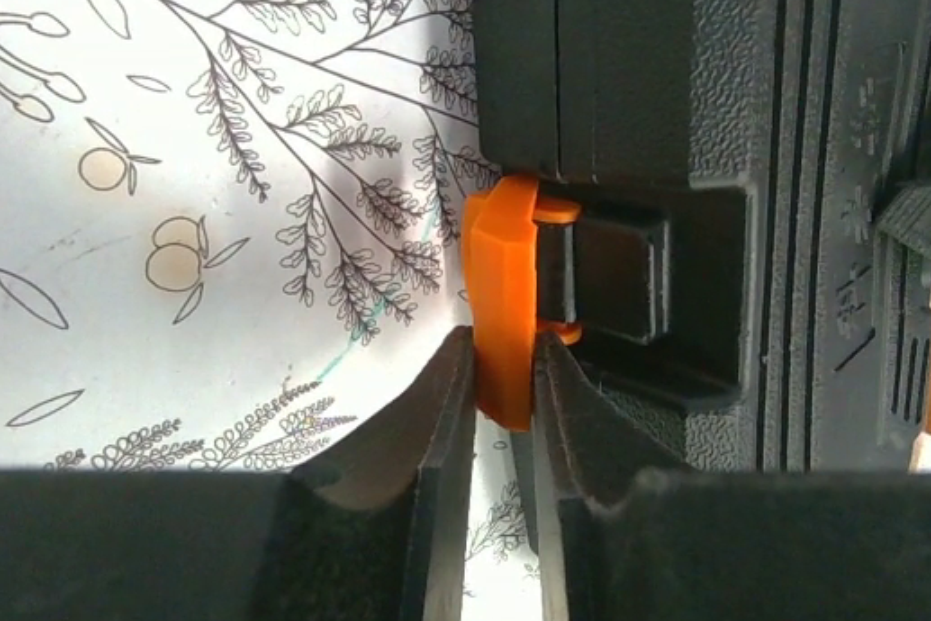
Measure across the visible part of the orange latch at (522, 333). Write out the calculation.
Actual size ≈ 5.2 cm
Opposite edges: (520, 177), (524, 430)
Size in the image = √((524 − 520)² + (430 − 177)²) = 253 px
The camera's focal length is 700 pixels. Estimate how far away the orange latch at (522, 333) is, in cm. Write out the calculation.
Depth = focal length × actual size ÷ size in the image = 700 × 5.2 ÷ 253 = 14.4 cm
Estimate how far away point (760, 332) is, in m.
0.14
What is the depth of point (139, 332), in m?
0.12
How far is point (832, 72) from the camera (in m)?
0.14
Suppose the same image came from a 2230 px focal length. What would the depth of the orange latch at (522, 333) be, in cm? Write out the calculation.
Depth = focal length × actual size ÷ size in the image = 2230 × 5.2 ÷ 253 = 45.8 cm
